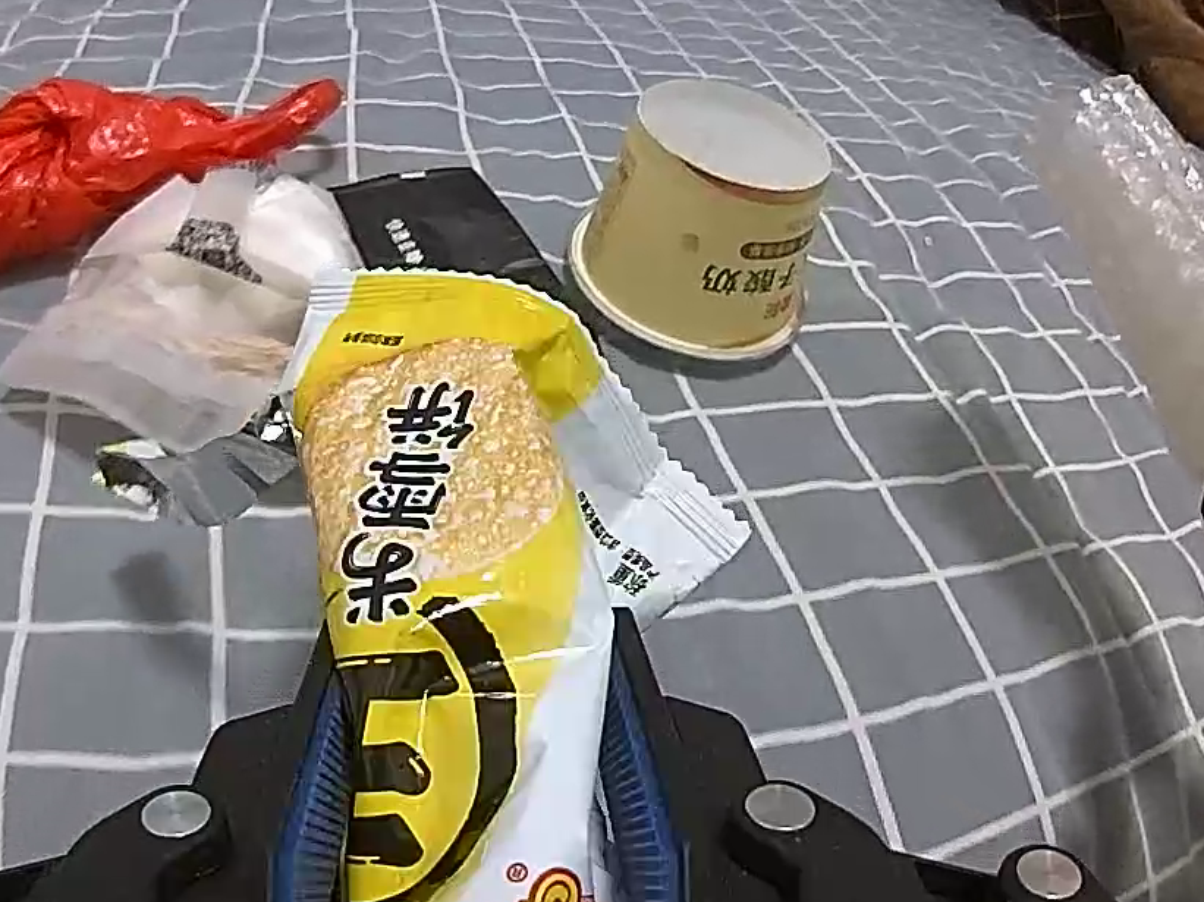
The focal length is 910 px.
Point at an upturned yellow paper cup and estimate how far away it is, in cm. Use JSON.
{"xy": [703, 233], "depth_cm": 25.9}
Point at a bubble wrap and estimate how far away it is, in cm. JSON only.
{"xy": [1201, 292], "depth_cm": 15.7}
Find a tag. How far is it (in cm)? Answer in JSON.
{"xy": [175, 321], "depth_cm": 23.2}
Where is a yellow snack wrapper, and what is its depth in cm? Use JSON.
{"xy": [453, 600], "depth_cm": 9.9}
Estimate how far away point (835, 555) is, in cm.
23.4
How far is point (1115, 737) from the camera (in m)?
0.200
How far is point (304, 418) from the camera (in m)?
0.126
